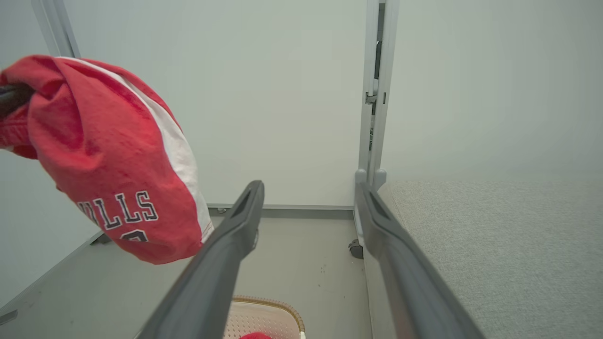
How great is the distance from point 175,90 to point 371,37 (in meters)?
0.65

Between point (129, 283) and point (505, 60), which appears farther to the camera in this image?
point (129, 283)

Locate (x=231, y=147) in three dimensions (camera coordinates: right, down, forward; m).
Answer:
(-0.253, -0.083, 0.852)

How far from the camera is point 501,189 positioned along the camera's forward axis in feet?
1.37

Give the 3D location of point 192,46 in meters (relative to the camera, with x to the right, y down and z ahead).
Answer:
(-0.336, -0.389, 0.718)

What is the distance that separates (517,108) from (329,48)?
61.3cm

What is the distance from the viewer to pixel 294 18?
66.1cm

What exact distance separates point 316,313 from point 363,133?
55.9cm

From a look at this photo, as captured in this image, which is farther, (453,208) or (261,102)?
(261,102)

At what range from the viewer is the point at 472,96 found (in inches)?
27.20

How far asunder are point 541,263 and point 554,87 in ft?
2.32

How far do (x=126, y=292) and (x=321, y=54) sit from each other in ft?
3.07

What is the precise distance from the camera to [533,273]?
0.26 meters

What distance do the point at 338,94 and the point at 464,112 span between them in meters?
0.40

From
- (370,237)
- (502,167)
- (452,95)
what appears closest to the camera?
(370,237)

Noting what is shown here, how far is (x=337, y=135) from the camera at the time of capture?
0.79m

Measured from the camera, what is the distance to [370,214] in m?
0.09

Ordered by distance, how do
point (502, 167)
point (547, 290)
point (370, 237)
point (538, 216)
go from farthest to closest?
point (502, 167)
point (538, 216)
point (547, 290)
point (370, 237)

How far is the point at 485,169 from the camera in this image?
2.553ft

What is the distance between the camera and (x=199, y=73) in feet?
2.47

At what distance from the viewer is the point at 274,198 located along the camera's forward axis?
0.93 metres

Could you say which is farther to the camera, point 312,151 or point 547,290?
point 312,151

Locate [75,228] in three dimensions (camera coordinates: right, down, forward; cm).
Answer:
(-73.9, 19.2, 73.3)
